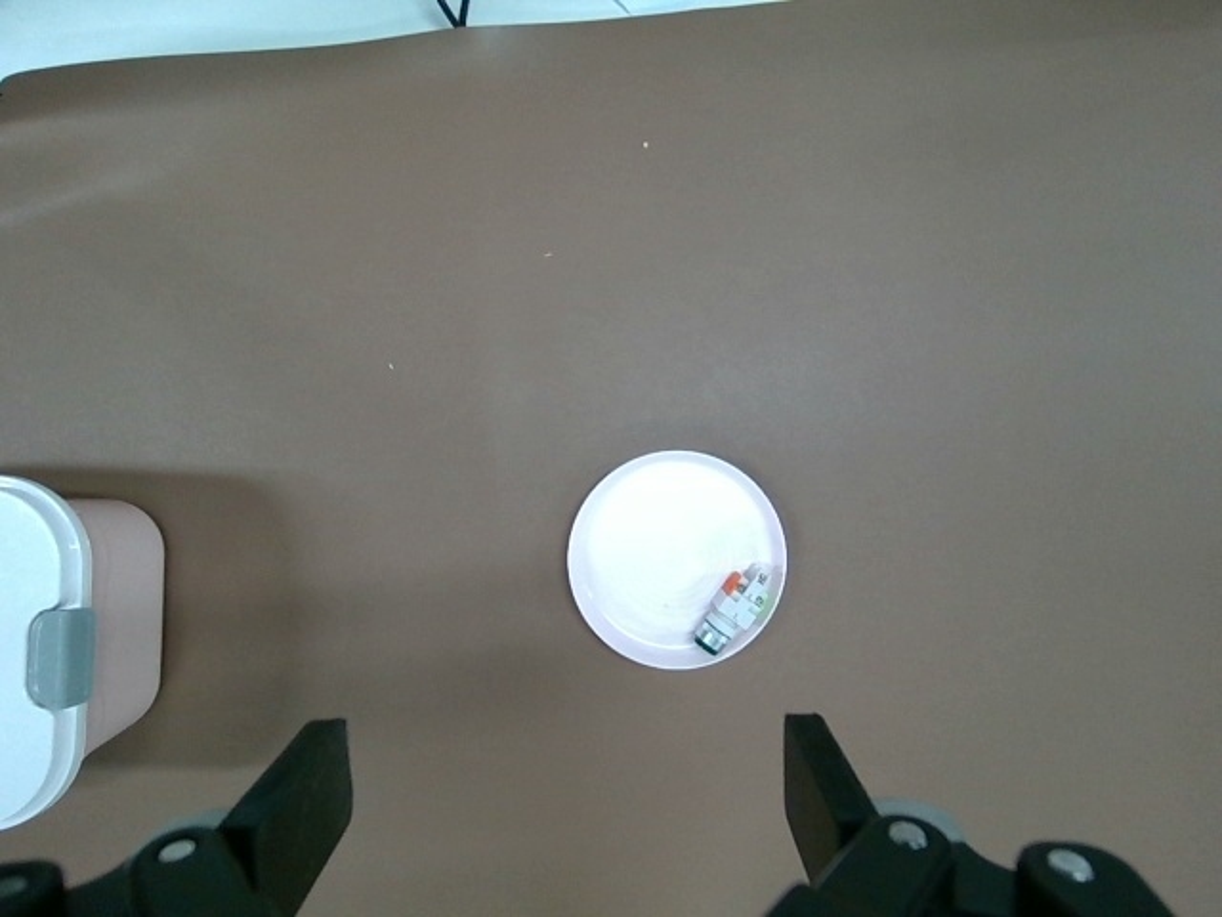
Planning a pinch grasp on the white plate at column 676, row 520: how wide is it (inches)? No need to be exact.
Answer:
7 inches
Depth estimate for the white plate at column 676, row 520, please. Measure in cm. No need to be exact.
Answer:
64 centimetres
